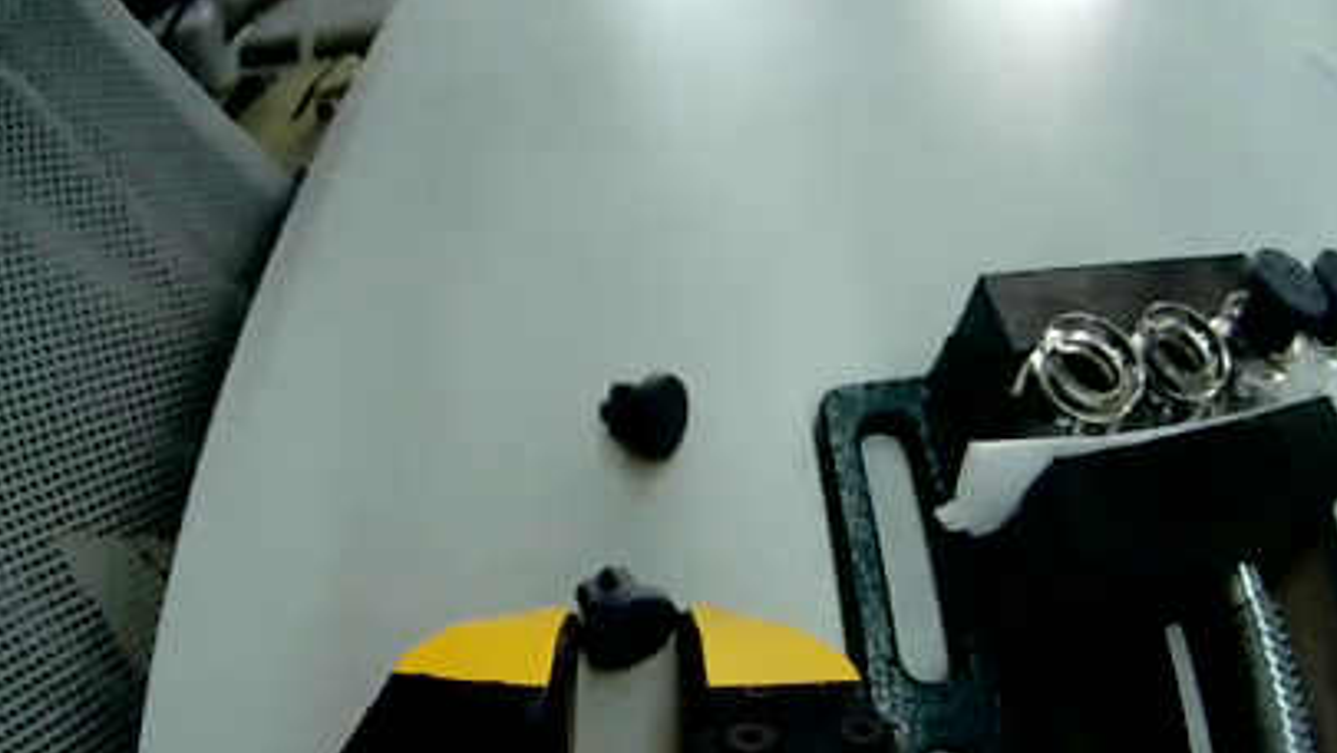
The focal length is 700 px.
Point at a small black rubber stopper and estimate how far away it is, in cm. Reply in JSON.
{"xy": [648, 414], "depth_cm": 14.8}
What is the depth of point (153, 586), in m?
0.160
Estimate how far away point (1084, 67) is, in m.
0.250
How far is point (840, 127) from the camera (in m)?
0.231
